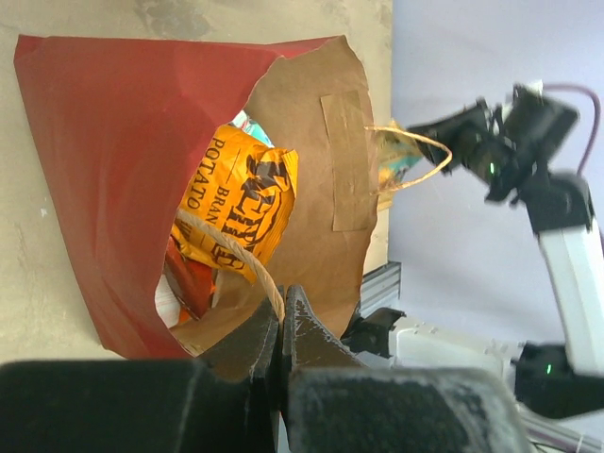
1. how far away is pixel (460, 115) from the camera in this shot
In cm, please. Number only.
51.1
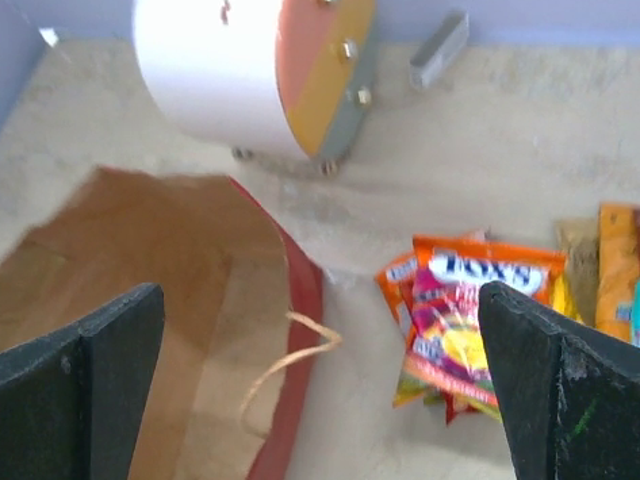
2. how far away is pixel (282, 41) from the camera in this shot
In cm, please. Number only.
45.9
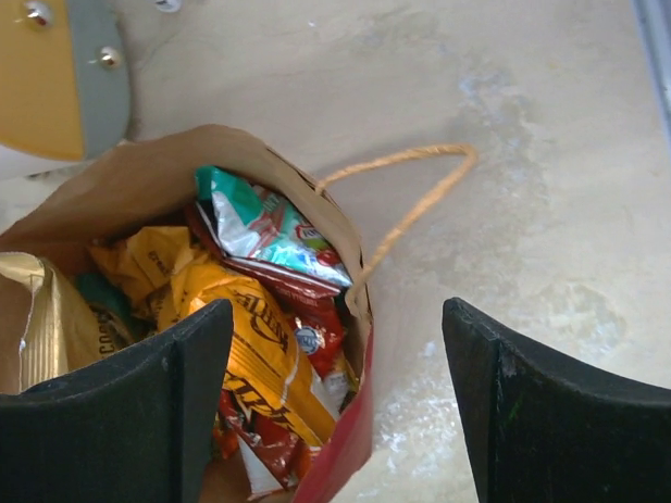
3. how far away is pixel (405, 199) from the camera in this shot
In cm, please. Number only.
42.4
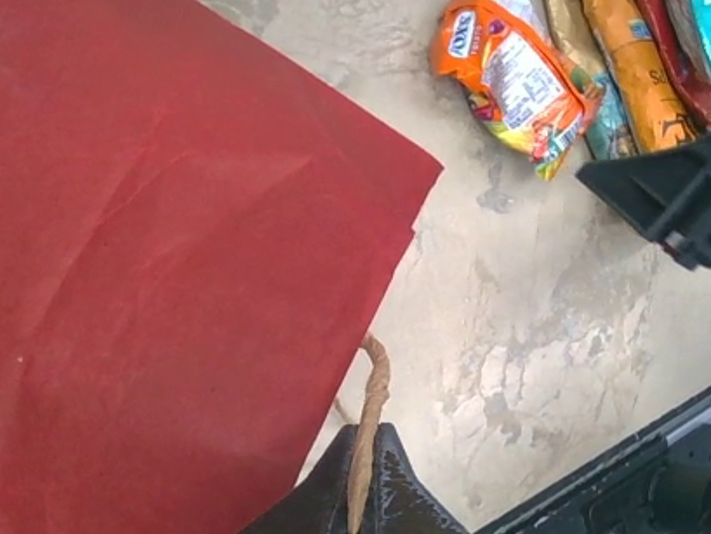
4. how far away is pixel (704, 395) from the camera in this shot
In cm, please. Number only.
67.0
